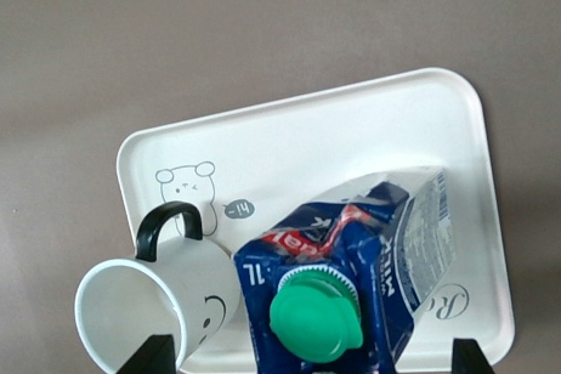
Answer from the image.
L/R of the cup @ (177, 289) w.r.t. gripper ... left
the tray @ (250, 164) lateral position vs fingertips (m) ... 0.067 to the left
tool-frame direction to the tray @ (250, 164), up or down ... up
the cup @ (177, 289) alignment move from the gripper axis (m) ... 0.106 to the left / 0.035 down
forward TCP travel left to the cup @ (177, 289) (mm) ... 157
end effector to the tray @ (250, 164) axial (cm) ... 22.4
